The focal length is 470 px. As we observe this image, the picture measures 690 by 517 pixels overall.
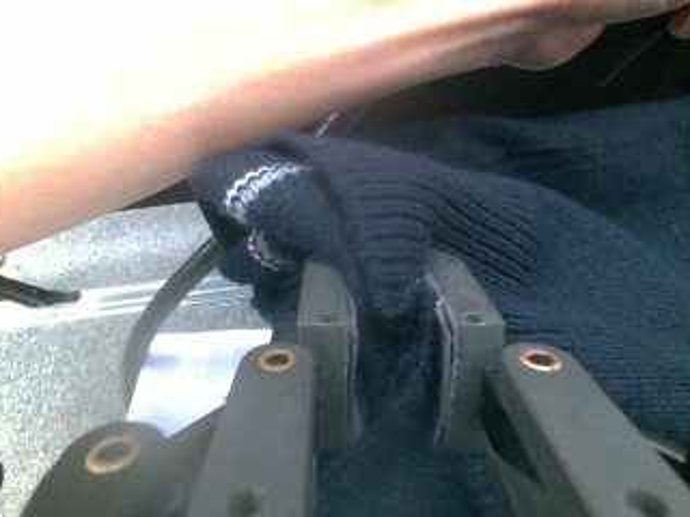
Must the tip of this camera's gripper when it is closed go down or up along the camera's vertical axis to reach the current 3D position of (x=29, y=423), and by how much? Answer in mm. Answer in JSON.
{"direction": "down", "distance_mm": 335}

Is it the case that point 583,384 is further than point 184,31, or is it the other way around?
point 184,31

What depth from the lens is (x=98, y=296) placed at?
1.190m

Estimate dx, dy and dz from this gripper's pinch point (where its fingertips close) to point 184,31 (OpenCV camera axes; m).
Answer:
(-0.054, -0.075, 0.023)

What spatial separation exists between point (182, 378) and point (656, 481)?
0.706ft

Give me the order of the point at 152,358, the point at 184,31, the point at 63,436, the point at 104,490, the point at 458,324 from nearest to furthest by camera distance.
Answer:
1. the point at 104,490
2. the point at 458,324
3. the point at 184,31
4. the point at 152,358
5. the point at 63,436

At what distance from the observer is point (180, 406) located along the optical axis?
0.220m

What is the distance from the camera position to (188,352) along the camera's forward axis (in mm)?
241

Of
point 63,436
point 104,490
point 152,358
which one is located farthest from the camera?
point 63,436

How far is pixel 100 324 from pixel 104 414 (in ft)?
0.831

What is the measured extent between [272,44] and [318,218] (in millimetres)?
66

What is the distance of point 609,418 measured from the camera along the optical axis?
0.200 ft

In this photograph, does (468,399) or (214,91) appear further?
(214,91)

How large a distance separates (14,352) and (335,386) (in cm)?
127.4

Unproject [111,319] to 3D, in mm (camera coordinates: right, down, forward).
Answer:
(-576, 151, 1136)

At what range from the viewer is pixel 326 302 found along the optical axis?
86 millimetres

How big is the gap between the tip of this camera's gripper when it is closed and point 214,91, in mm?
77

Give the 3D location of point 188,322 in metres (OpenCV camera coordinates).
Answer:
(-0.382, 0.155, 1.134)

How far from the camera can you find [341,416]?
0.267 ft

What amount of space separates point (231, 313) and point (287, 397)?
1.121 metres

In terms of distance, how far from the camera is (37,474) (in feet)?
2.892

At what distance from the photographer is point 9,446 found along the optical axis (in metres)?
0.920

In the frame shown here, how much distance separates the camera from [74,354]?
1.068 metres

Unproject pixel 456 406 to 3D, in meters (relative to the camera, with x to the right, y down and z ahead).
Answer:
(0.019, 0.026, 0.081)

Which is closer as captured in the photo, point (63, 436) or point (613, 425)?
point (613, 425)

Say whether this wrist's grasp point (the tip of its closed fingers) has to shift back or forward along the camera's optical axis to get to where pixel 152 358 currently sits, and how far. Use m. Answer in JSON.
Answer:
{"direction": "forward", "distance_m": 0.124}

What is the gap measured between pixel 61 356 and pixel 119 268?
0.930 ft
